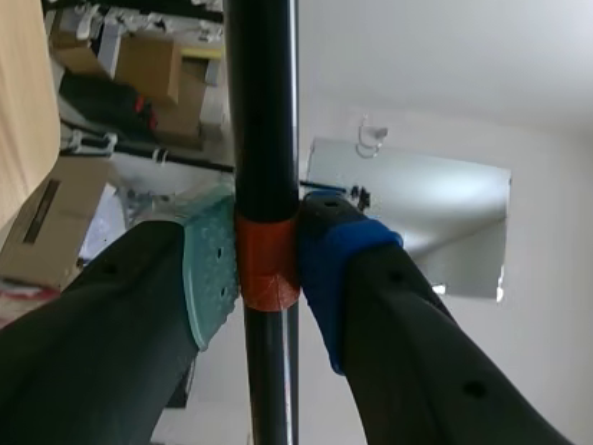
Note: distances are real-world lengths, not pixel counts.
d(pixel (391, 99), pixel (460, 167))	0.42m.
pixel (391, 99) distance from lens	2.44m.
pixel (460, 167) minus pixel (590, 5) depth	0.79m.
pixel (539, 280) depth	2.33m.
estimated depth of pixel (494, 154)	2.43m.
